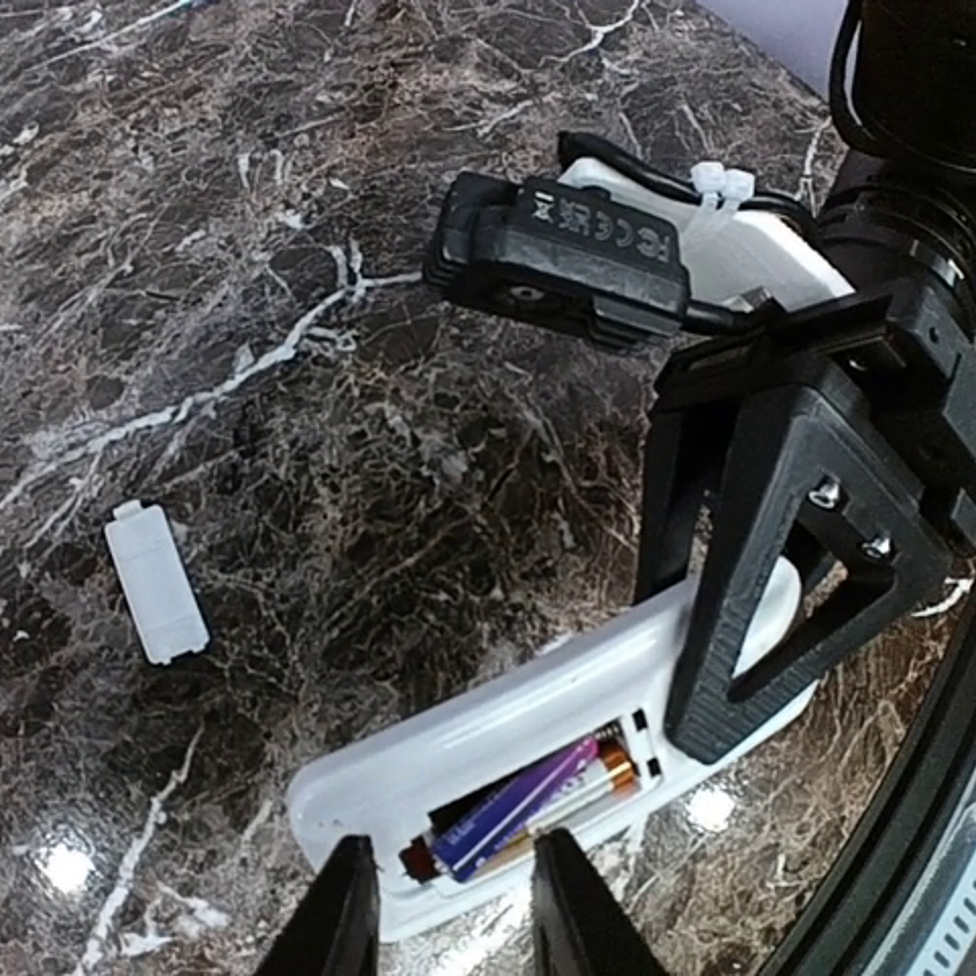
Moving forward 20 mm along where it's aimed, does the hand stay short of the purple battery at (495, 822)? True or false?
True
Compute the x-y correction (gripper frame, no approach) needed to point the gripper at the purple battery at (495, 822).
9 mm to the right, 30 mm down
